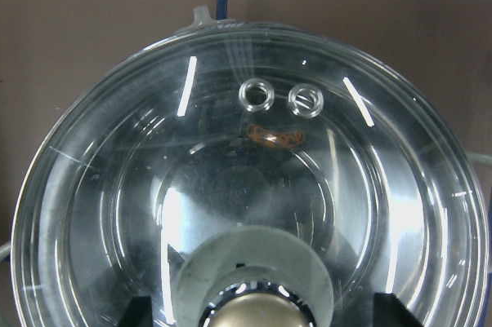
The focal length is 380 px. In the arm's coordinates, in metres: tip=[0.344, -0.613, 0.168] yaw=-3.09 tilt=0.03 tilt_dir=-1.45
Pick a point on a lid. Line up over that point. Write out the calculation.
Lid: at (171, 177)
Where the gripper would land: (260, 303)
Error right in the picture: about -0.056 m
Error up in the picture: about 0.042 m
Picture right, in the arm's axes = (cos(yaw), sin(yaw)) = (cos(-3.09), sin(-3.09)) = (-0.999, -0.052)
Picture up, in the arm's axes = (-sin(yaw), cos(yaw)) = (0.052, -0.999)
Move = error right * picture right + error up * picture up = -0.056 * (-0.999, -0.052) + 0.042 * (0.052, -0.999) = (0.058, -0.039) m
Target = tip + move = (0.344, -0.613) + (0.058, -0.039) = (0.402, -0.652) m
Distance to move = sqrt(0.058^2 + (-0.039)^2) = 0.070 m
Lined up already (within 0.02 m)? 0.070 >= 0.02, so no
